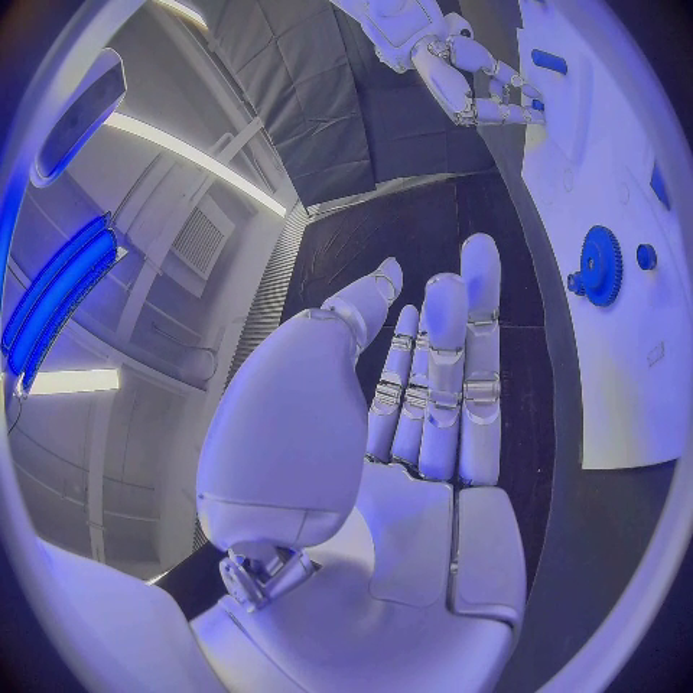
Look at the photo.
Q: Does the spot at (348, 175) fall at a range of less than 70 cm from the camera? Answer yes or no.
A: no
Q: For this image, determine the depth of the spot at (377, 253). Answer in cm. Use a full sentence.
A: The depth of the spot at (377, 253) is 93.8 cm.
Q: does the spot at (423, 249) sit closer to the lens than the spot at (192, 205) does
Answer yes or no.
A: yes
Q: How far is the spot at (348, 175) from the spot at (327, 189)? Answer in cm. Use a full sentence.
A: Measured point to point, the spot at (348, 175) and the spot at (327, 189) are 18.2 cm apart.
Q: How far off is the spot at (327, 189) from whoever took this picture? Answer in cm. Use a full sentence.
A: The spot at (327, 189) is at a depth of 114.4 cm.
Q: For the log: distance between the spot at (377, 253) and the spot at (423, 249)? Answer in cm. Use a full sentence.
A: In the real scene, the spot at (377, 253) and the spot at (423, 249) are separated by 23.2 cm, point to point.
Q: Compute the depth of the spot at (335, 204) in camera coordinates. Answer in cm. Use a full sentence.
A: From the lens, the spot at (335, 204) is about 129.2 cm away.
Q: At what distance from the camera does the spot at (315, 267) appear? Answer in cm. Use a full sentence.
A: The depth at the spot at (315, 267) is 114.1 cm.
